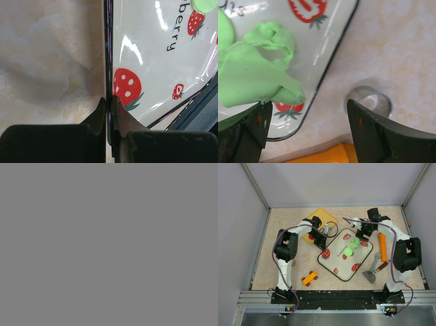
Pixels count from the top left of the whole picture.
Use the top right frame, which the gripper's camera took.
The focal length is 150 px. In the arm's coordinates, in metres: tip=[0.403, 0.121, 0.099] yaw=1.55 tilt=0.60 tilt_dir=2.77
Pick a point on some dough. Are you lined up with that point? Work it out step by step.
Dough: pixel (249, 74)
Going straight down, the gripper lands at: (297, 81)
Offset right in the image ≈ -0.049 m
Offset up in the image ≈ 0.036 m
Image right, in the arm's axes = (cos(yaw), sin(yaw)) = (cos(1.55), sin(1.55)) = (0.021, 1.000)
Image up, in the arm's axes = (-sin(yaw), cos(yaw)) = (-1.000, 0.021)
Move = offset right × image right + offset up × image up = -0.049 × (0.021, 1.000) + 0.036 × (-1.000, 0.021) = (-0.037, -0.048) m
New position = tip + move = (0.403, 0.121) + (-0.037, -0.048) = (0.366, 0.073) m
Distance to move = √((-0.037)² + (-0.048)²) = 0.061 m
Lined up (within 0.02 m)? 0.061 ≥ 0.02, so no
